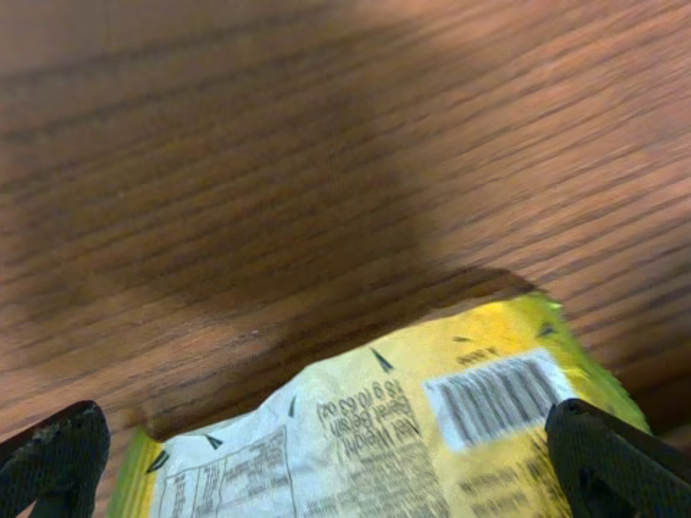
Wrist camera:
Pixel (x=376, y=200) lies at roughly 135 millimetres from the camera.
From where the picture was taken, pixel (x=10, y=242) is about 125 millimetres away.
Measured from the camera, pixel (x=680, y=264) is 145 millimetres away.
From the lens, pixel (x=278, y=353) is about 134 millimetres away.
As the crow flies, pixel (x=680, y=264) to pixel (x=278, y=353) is 125 millimetres.
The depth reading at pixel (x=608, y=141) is 141 millimetres.
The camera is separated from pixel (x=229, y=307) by 132 millimetres.
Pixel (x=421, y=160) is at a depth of 136 millimetres.
